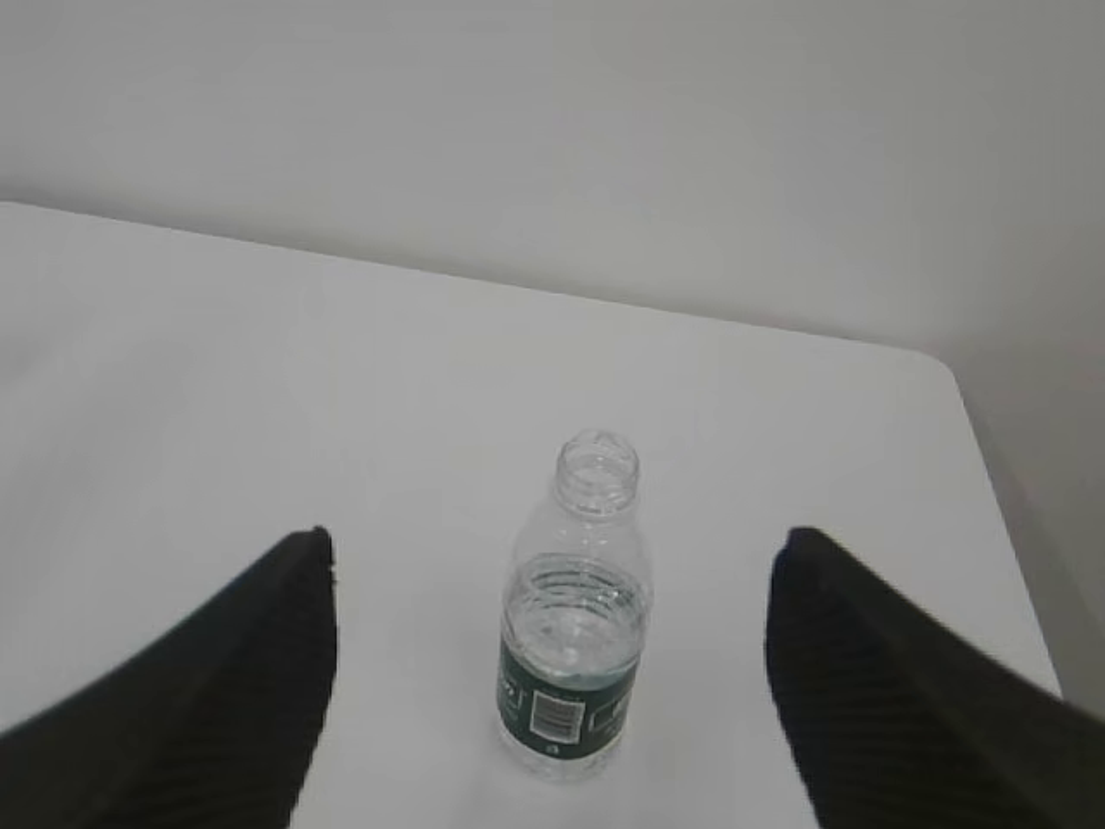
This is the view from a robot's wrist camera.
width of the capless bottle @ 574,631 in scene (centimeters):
5.7
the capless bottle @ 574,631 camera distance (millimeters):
321
